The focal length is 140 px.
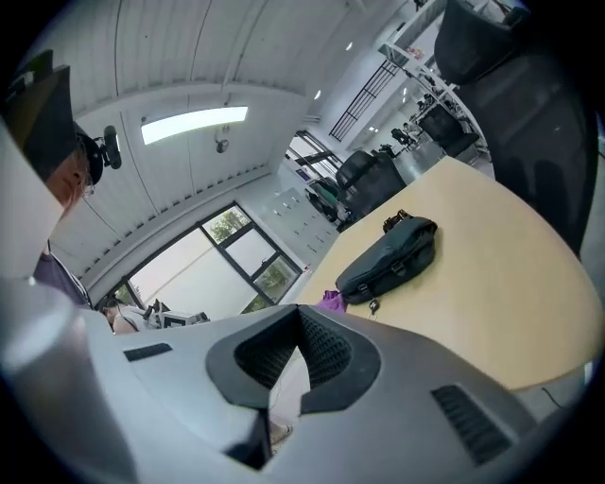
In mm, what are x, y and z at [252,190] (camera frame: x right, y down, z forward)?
(-1059, -1090, 3054)

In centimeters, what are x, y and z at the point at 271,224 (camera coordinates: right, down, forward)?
(-52.5, -26.7, 264.1)

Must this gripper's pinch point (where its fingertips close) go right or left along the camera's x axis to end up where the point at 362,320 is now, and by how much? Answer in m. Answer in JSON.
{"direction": "right", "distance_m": 0.046}

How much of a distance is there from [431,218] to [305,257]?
229.9 cm

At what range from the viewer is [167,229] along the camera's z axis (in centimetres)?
197.9

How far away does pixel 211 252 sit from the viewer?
7.961 ft

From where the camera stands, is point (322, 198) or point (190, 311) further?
point (322, 198)

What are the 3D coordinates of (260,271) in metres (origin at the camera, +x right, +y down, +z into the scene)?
(-0.780, 0.656, 2.739)

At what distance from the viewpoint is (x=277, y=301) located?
266.9 cm

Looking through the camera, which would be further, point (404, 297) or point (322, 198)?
point (322, 198)

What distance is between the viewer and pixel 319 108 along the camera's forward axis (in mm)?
4452

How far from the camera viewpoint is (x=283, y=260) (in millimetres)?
3066

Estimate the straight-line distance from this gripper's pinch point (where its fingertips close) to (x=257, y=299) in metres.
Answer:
2.743

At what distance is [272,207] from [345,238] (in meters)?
1.776

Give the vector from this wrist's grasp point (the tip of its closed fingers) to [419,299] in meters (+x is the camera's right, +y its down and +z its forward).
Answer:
(0.254, 0.072, 0.126)

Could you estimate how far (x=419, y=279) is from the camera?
0.875ft

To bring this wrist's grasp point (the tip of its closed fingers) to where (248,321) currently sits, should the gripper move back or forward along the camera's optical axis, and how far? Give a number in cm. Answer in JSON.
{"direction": "back", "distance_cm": 3.3}

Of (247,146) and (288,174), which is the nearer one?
(247,146)

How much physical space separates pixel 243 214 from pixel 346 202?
249.1 centimetres

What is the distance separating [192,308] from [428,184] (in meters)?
3.154

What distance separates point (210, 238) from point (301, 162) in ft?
11.595

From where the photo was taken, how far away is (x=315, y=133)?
4965 millimetres

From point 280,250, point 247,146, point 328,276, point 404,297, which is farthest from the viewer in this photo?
point 280,250

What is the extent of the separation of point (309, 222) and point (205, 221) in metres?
2.091

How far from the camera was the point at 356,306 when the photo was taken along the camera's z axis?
374mm

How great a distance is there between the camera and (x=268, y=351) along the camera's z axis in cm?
7.1

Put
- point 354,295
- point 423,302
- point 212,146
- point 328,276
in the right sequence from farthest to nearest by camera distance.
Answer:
point 212,146, point 328,276, point 354,295, point 423,302
